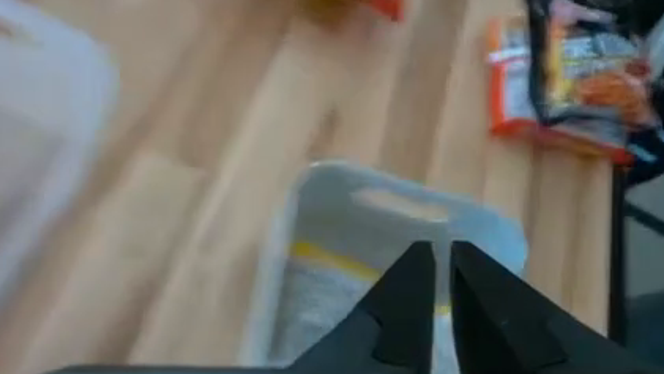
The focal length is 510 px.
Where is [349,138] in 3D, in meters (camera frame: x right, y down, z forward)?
(0.013, -0.034, 0.356)

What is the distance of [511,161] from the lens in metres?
0.405

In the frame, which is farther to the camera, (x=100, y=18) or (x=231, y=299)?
(x=100, y=18)

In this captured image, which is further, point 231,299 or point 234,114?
point 234,114

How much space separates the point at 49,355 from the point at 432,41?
0.336m

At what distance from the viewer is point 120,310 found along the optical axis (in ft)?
0.885

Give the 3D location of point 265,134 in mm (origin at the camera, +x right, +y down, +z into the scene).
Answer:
(-41, -33, 334)

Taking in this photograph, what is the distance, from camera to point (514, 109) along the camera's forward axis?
394 millimetres

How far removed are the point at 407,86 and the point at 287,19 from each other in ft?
0.333

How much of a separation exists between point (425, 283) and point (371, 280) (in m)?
0.243

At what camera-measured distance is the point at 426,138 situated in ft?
1.248

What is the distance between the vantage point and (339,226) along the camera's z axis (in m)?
0.314

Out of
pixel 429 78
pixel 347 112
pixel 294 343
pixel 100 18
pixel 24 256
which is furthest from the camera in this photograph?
pixel 429 78

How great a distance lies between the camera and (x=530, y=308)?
7.1cm

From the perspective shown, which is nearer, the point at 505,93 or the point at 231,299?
the point at 231,299

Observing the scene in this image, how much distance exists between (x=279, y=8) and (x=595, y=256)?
319 mm

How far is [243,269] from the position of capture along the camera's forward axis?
0.299 m

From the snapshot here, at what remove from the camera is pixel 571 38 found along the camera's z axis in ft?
1.235

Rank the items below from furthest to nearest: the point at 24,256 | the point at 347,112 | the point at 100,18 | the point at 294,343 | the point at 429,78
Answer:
the point at 429,78, the point at 347,112, the point at 100,18, the point at 294,343, the point at 24,256

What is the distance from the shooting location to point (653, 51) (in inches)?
18.36

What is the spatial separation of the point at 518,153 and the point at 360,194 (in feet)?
0.599

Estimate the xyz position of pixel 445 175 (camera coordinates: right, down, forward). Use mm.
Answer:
(85, -8, 375)

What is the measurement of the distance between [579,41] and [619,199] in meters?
0.157
